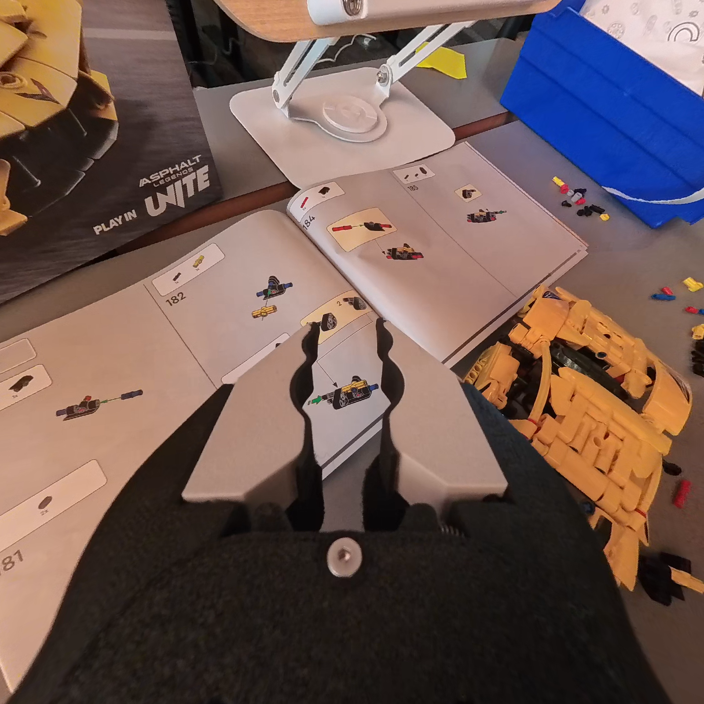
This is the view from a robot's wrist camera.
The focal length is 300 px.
spatial distance the part-built yellow lego car at (571,411) to the blue bin at (609,114): 15.0 in.
closer to viewer the white stand at (343,125) vs the open instruction booklet at (236,304): The open instruction booklet.
farther from viewpoint the part-built yellow lego car at (571,411) vs the blue bin at (609,114): The blue bin.
point (280,550) camera range: 2.0 in.
distance from camera to point (656,125): 12.0 in.
point (684,702) camera distance: 6.8 in.
point (93,99) depth value: 6.4 in.
